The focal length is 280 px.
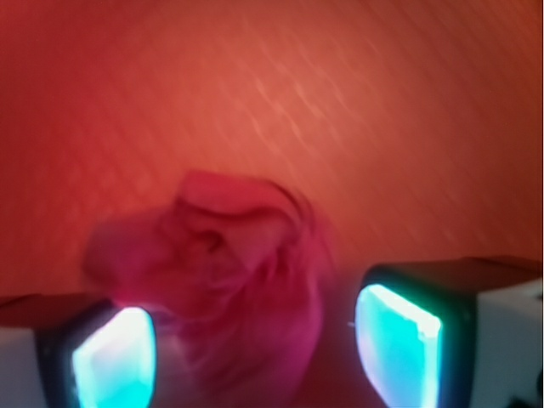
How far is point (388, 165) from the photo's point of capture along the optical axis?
87 millimetres

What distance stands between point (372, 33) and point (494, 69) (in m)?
0.044

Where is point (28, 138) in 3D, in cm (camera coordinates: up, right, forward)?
(2.3, -7.7, 8.8)

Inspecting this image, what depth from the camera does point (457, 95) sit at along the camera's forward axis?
0.086 metres

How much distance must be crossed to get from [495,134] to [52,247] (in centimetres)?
15.2

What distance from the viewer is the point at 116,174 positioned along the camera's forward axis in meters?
0.088

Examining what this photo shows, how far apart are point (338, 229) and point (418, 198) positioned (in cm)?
2.7

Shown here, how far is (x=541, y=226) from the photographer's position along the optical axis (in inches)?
3.39

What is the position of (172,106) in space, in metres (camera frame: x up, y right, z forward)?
(0.032, -0.027, 0.088)

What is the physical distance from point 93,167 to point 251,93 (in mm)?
56

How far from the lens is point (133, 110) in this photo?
88mm

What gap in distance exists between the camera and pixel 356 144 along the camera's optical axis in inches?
3.42

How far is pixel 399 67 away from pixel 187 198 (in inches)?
3.12

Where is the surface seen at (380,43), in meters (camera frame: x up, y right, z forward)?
(0.053, 0.039, 0.086)

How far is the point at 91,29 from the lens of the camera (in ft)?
0.289

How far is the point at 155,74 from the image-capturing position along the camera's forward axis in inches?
3.45

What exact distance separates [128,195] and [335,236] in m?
0.066

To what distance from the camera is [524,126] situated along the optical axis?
0.281 ft
